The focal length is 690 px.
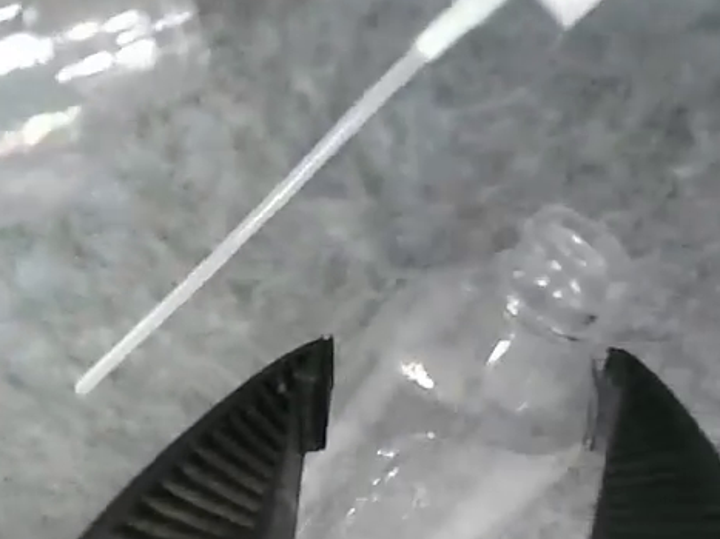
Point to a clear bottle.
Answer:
(549,277)

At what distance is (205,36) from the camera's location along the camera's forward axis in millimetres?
121

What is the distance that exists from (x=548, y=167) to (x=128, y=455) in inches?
5.06

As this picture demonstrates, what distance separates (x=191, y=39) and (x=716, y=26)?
86 mm

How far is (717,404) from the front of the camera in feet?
0.464

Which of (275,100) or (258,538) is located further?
(275,100)

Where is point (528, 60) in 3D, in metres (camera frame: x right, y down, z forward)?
(0.028, -0.034, 0.112)

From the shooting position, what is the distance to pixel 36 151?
141 millimetres

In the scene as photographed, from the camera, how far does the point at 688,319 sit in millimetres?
132

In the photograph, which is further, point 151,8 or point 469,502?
point 469,502

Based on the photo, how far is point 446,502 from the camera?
164mm

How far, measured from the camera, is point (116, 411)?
0.175 m

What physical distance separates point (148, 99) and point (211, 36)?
0.71 inches

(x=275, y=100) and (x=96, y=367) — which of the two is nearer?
(x=275, y=100)

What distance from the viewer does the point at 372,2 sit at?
4.42 inches

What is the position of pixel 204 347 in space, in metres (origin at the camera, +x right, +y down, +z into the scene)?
(-0.034, 0.017, 0.159)

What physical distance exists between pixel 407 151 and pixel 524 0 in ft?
0.106

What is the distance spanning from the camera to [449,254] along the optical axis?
0.133 meters
